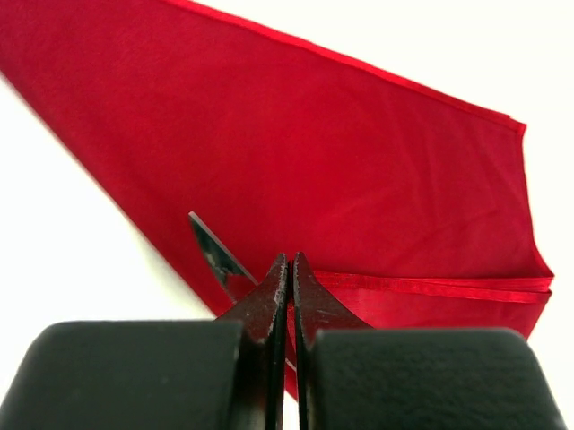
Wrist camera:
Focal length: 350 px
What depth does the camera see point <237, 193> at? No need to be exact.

Close to 20 cm.

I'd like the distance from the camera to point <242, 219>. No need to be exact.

I'd say 20 cm.

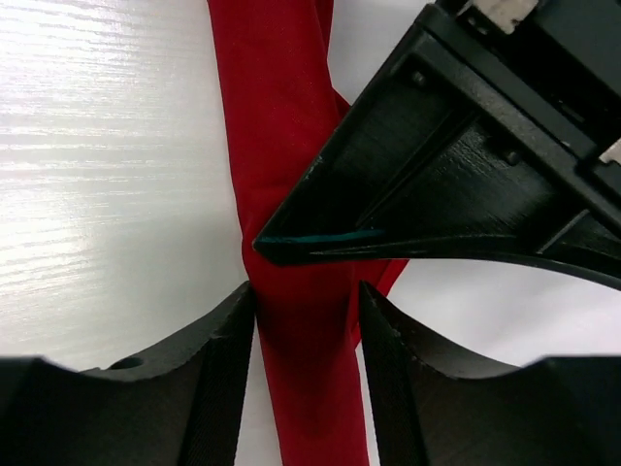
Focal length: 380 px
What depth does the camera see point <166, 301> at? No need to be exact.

Close to 14 cm.

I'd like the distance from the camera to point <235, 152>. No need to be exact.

I'd say 13 cm.

